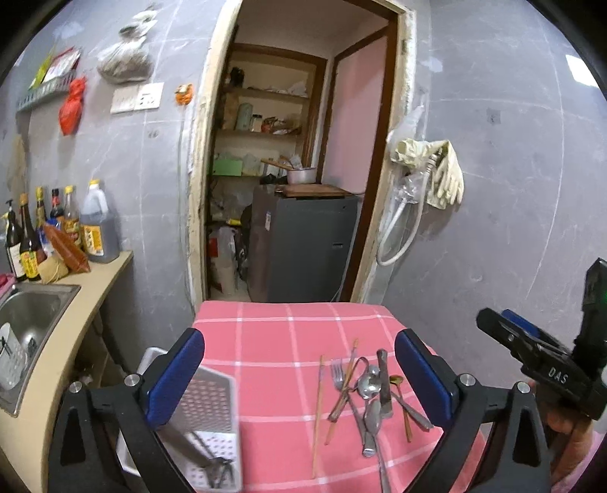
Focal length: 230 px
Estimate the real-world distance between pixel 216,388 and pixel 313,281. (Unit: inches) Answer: 48.6
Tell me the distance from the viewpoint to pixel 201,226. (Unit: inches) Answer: 29.3
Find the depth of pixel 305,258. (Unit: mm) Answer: 1313
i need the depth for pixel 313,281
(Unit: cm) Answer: 141.3
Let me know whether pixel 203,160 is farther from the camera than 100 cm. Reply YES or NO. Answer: NO.
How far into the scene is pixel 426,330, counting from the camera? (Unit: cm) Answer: 81.5
